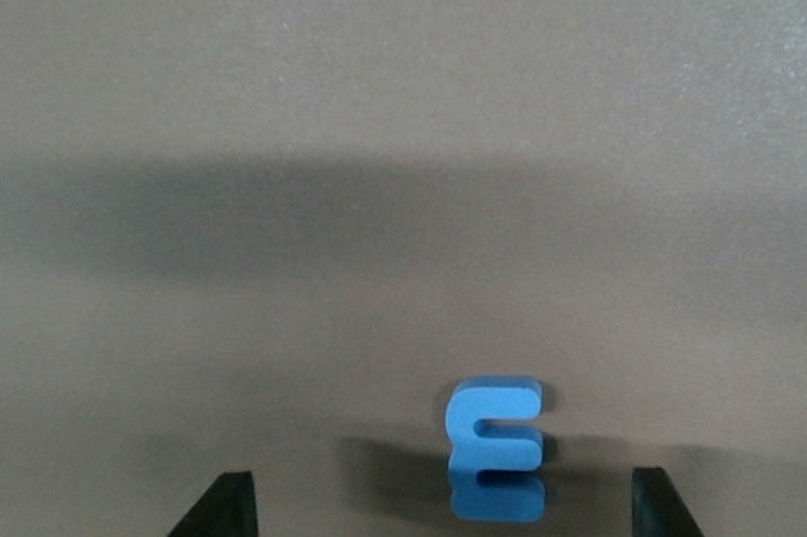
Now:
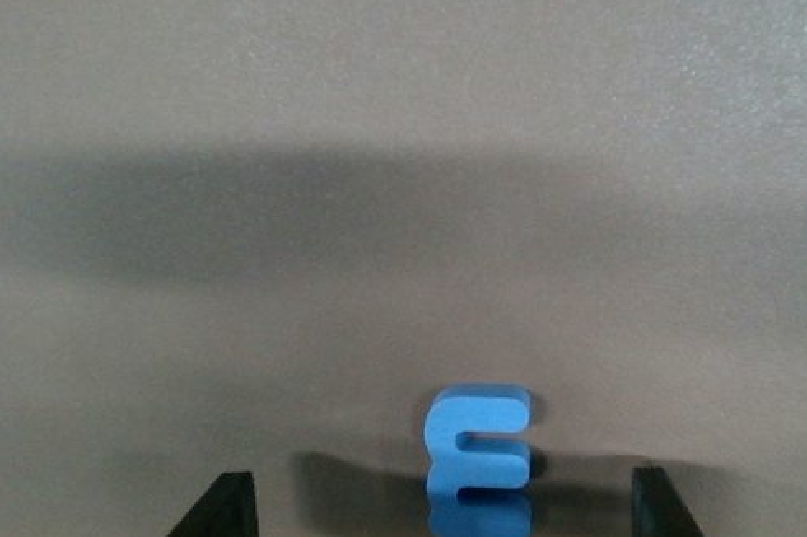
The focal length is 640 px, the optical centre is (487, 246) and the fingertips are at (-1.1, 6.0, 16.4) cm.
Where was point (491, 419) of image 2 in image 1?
[506, 407]
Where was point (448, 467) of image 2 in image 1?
[468, 451]
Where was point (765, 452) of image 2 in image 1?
[759, 434]
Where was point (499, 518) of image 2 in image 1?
[515, 497]
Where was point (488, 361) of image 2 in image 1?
[502, 354]
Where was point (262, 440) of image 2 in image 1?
[293, 428]
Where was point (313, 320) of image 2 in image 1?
[341, 319]
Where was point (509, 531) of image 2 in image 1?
[524, 510]
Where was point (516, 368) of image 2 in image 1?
[528, 360]
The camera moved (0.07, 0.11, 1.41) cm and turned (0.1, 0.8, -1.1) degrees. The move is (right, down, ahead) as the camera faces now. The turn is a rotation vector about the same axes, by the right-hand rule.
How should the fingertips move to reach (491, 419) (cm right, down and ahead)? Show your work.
Same point in image 1: (506, 407)
Lens distortion: small
Corrected for the turn = (506, 407) rotated by (-0.1, -0.8, 1.1) degrees = (494, 408)
Disparity in y = 408 - 419 = -11 px
Pixels from centre = 408 - 246 = 162 px
Depth = (focal length * move down - pixels from centre * move ahead) / disparity = (640 * 0.11 - 162 * 1.41) / (-11) = (70.4 - 228.42) / (-11) = -158.02 / (-11) = 14.4 cm
Right of the camera = (x - centre x) * depth / focal length = (491 - 487) * 14.4 / 640 = 0.1 cm
Down from the camera = (y - centre y) * depth / focal length = (419 - 246) * 14.4 / 640 = 3.9 cm
Offset = (right, down, depth) - fingertips = (0.1, 3.9, 14.4) - (-1.1, 6.0, 16.4) = (1.2, -2.1, -2.0) cm
Between the fingers? no
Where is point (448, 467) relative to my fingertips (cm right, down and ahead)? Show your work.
Same point in image 1: (468, 451)
Lens distortion: small
Corrected for the turn = (468, 451) rotated by (-0.1, -0.8, 1.1) degrees = (455, 452)
Disparity in y = 452 - 467 = -15 px
Pixels from centre = 452 - 246 = 206 px
Depth = (focal length * move down - pixels from centre * move ahead) / disparity = (640 * 0.11 - 206 * 1.41) / (-15) = (70.4 - 290.46) / (-15) = -220.06 / (-15) = 14.7 cm
Right of the camera = (x - centre x) * depth / focal length = (448 - 487) * 14.7 / 640 = -0.9 cm
Down from the camera = (y - centre y) * depth / focal length = (467 - 246) * 14.7 / 640 = 5.1 cm
Offset = (right, down, depth) - fingertips = (-0.9, 5.1, 14.7) - (-1.1, 6.0, 16.4) = (0.2, -0.9, -1.7) cm
Between the fingers? maybe
